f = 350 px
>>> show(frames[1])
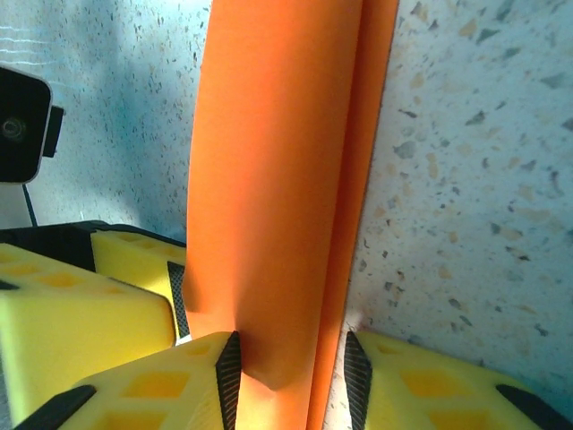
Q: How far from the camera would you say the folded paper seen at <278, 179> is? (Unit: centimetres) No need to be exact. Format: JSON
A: {"result_cm": 8}
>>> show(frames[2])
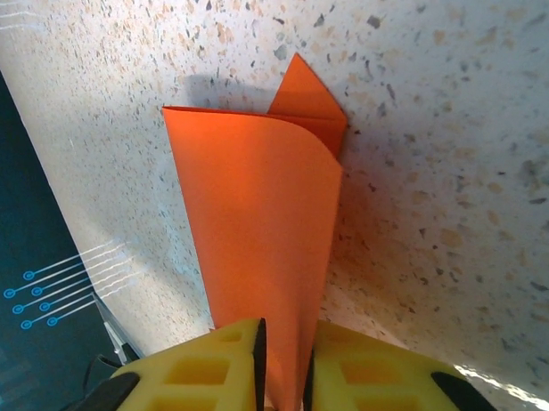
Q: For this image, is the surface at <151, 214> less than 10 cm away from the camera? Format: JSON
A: {"result": false}
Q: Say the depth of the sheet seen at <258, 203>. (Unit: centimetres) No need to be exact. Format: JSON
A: {"result_cm": 11}
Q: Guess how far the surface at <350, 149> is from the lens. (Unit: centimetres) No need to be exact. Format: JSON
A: {"result_cm": 8}
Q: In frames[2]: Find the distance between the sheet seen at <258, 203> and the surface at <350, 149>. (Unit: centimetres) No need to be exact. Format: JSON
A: {"result_cm": 4}
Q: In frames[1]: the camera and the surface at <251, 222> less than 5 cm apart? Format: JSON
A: {"result": false}
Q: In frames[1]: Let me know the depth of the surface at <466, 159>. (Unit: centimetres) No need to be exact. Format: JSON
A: {"result_cm": 6}
